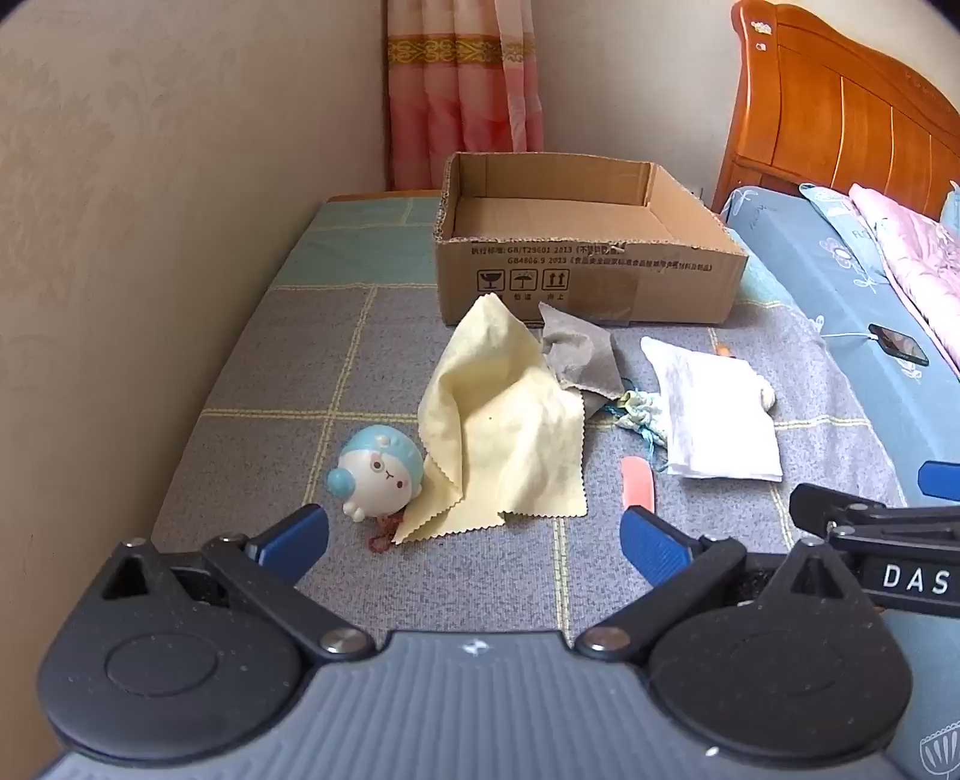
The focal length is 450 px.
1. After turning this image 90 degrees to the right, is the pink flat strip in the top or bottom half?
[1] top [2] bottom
2
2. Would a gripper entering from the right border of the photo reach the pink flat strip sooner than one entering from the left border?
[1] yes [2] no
1
